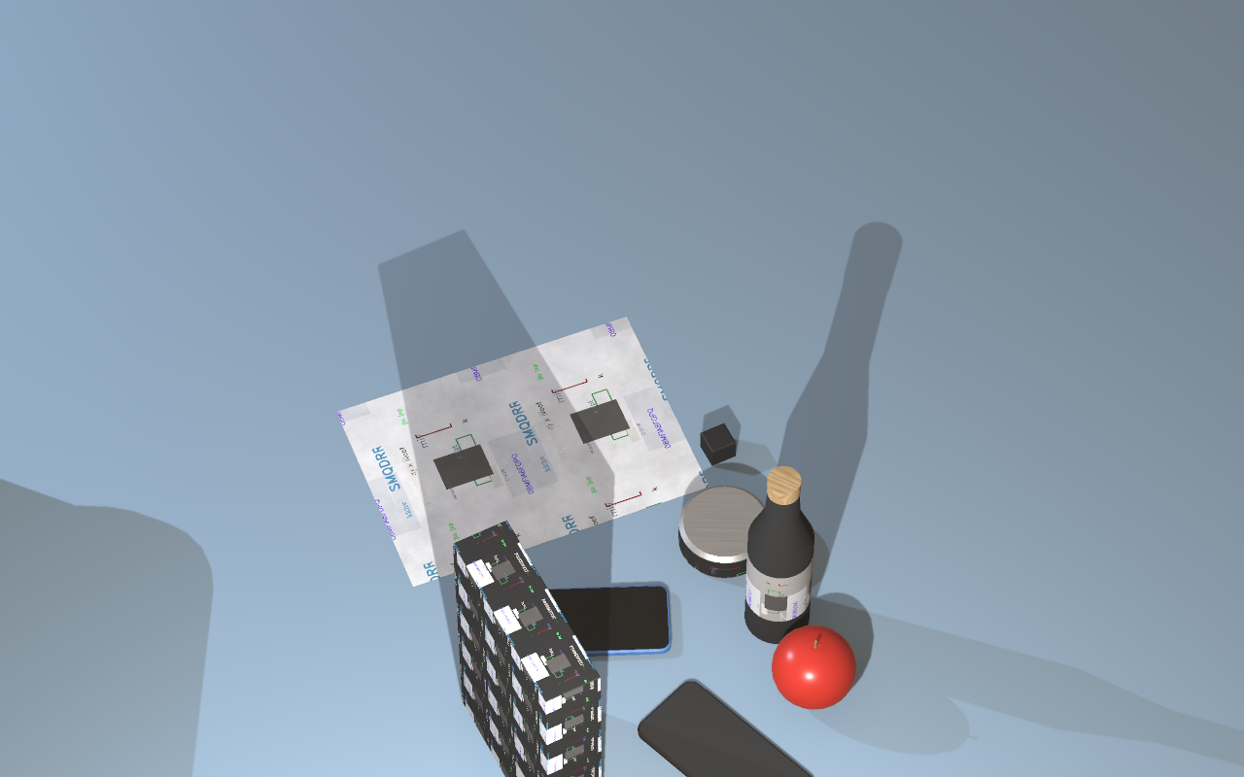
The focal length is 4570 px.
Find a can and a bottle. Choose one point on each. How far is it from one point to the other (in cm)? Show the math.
Can: at (717, 529), depth: about 422.4 cm
Bottle: at (779, 561), depth: about 407.9 cm
Offset across the image: about 5.8 cm
Depth offset = 422.4 - 407.9 = 14.5 cm
Distance = sqrt(offset across the image^2 + depth offset^2) = sqrt(5.8^2 + 14.5^2) = 15.6 cm
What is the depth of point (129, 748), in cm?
413.5
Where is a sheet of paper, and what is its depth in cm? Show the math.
Pixel: (522, 447)
Edge pixels: (375, 499), (667, 400)
Span in the image = sqrt((667 - 375)^2 + (499 - 400)^2) = 308 px
Real span: about 29.5 cm
Distance from the camera = focal length * real span / span in the image = 4570 * 29.5 / 308 = 437.7 cm
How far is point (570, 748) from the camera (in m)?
3.933
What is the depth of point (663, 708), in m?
4.148
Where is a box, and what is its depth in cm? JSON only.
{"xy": [523, 663], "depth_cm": 386.9}
